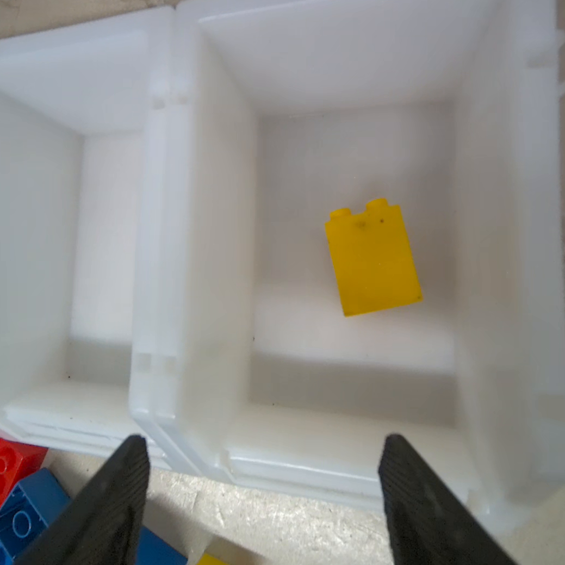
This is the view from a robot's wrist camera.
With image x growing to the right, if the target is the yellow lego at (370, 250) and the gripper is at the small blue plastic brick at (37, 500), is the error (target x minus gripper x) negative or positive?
Positive
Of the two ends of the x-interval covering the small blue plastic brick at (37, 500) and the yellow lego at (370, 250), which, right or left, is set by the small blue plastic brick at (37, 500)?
Left
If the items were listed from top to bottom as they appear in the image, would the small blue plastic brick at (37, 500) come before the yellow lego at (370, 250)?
No
